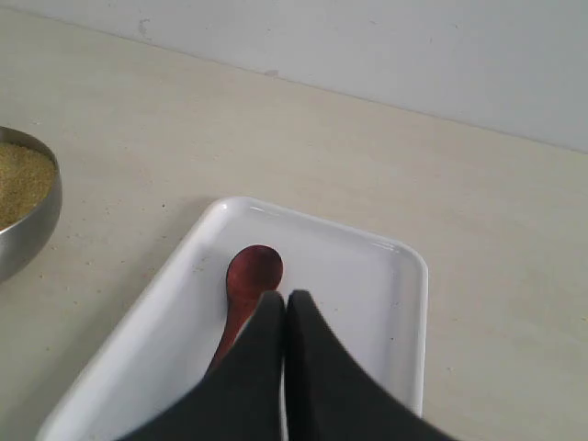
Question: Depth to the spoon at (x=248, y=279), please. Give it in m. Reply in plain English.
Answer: The spoon at (x=248, y=279) is at a depth of 0.341 meters.

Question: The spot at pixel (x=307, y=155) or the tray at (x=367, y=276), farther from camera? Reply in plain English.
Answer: Looking at the spot at pixel (x=307, y=155) and the tray at (x=367, y=276), the one further back is the spot at pixel (x=307, y=155).

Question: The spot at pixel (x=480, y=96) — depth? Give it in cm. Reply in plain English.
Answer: The camera sees the spot at pixel (x=480, y=96) at a depth of 63.1 centimeters.

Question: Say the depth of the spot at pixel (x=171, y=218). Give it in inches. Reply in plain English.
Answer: The camera sees the spot at pixel (x=171, y=218) at a depth of 15.8 inches.

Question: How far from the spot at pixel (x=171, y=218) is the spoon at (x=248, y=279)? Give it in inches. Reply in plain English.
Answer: The estimated distance from the spot at pixel (x=171, y=218) to the spoon at (x=248, y=279) is 4.2 inches.

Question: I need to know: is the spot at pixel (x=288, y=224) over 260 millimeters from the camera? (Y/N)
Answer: Y

